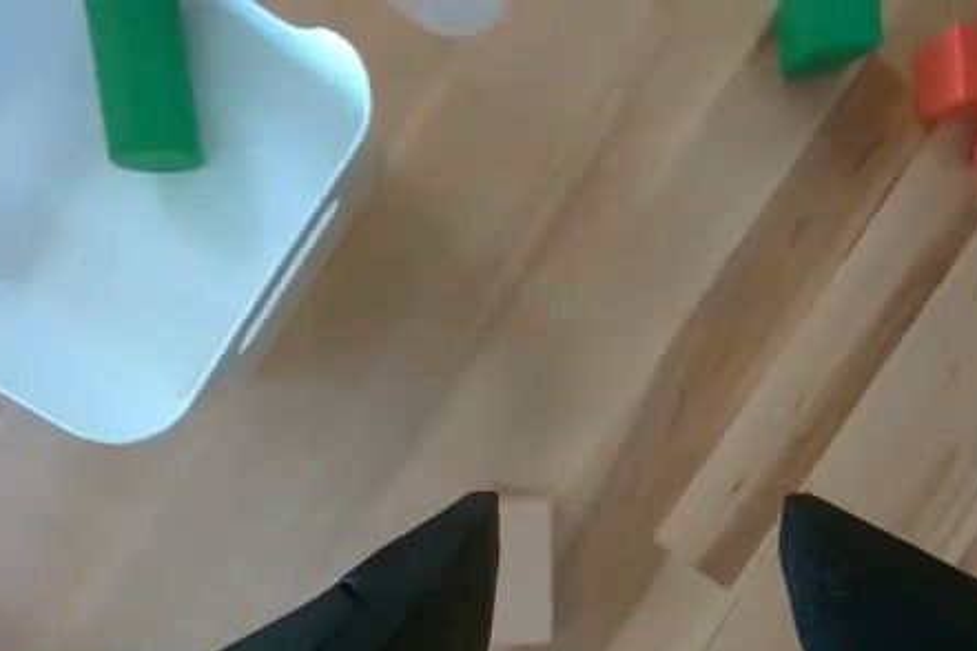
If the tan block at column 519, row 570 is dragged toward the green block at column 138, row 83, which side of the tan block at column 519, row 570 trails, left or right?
right

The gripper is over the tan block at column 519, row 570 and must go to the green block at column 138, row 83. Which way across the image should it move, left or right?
left

